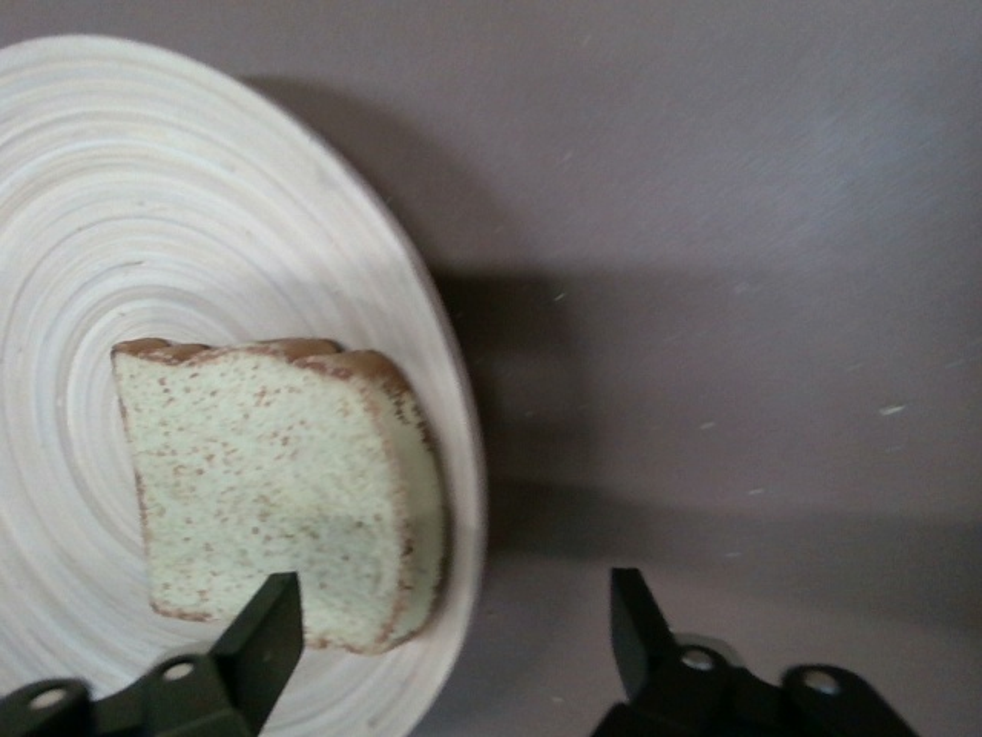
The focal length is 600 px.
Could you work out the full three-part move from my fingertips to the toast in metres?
Seen from the gripper's frame, the fingertips reach the toast by moving 0.065m to the left, 0.012m up and 0.048m forward.

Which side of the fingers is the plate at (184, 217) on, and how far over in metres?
Lining my fingers up with the plate takes a sideways move of 0.105m to the left.

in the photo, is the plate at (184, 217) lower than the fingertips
No.

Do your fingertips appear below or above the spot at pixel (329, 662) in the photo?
In the photo, the fingertips are above the spot at pixel (329, 662).

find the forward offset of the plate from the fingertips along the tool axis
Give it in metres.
Depth-wise, along the approach, the plate lies in front of the fingers by 0.072m.

